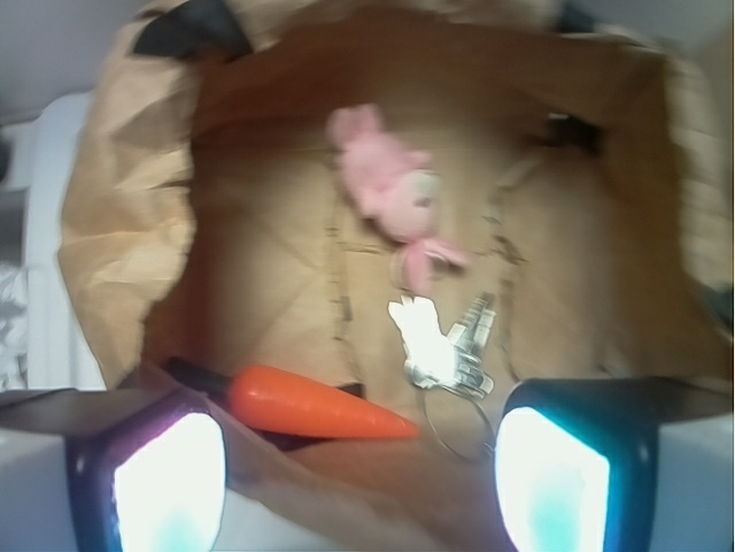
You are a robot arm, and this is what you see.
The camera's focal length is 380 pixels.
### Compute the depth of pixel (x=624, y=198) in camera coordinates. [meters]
0.210 meters.

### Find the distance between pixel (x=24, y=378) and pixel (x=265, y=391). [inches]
6.0 inches.

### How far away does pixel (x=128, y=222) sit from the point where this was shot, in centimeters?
11.0 centimeters.

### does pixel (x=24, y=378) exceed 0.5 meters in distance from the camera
No.

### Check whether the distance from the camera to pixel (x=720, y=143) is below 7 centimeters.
No.

